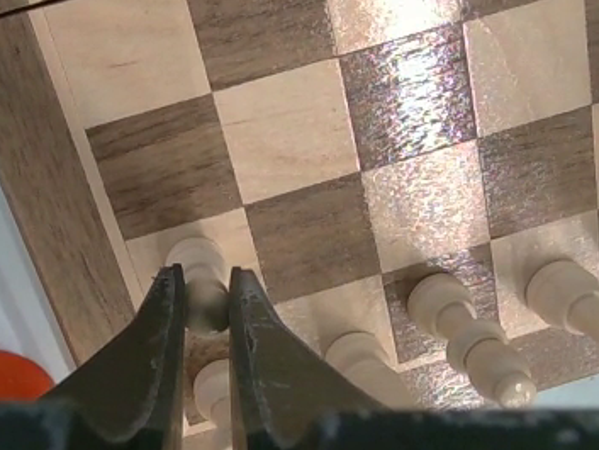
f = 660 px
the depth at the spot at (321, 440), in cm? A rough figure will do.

approximately 4 cm

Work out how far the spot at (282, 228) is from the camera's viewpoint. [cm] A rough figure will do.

approximately 17 cm

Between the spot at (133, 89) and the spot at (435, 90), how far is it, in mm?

approximately 72 mm

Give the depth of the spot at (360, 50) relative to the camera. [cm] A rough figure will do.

approximately 16 cm

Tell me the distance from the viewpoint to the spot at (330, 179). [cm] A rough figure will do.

approximately 17 cm

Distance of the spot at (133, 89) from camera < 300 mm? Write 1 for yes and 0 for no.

1

